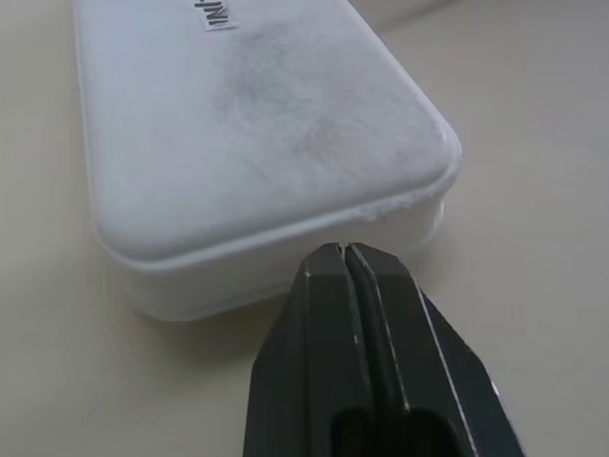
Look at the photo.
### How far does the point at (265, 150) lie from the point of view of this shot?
10.1 centimeters from the camera.

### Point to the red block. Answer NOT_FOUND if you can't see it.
NOT_FOUND

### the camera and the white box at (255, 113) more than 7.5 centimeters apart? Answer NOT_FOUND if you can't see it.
Yes.

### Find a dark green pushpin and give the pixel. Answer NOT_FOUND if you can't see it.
NOT_FOUND

